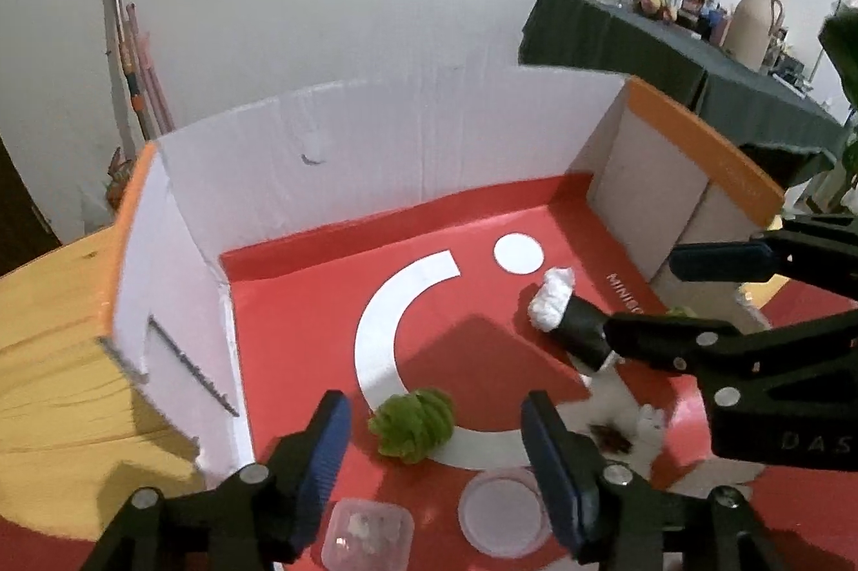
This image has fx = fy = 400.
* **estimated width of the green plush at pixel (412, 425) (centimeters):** 3
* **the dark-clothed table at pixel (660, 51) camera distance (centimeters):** 63
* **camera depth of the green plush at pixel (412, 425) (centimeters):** 16
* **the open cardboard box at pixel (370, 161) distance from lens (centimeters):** 20
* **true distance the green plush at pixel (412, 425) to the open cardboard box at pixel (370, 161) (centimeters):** 13
